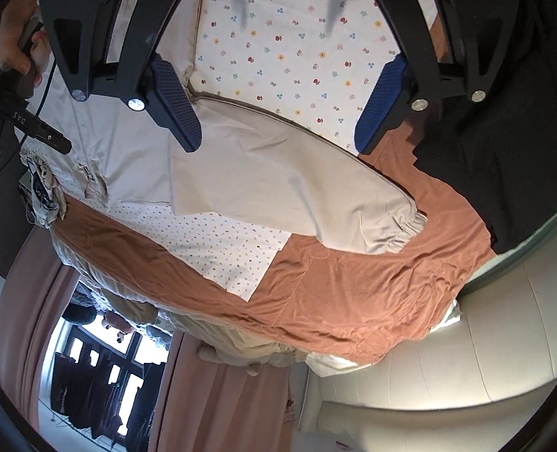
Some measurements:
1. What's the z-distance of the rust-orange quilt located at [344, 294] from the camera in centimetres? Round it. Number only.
52
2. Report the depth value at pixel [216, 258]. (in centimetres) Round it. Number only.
61
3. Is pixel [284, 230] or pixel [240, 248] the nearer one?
pixel [284, 230]
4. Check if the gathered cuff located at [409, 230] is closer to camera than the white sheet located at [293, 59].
nope
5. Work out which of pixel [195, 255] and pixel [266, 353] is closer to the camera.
pixel [195, 255]
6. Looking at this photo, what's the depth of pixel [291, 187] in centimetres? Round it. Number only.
37
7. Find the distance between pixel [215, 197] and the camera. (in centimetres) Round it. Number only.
44
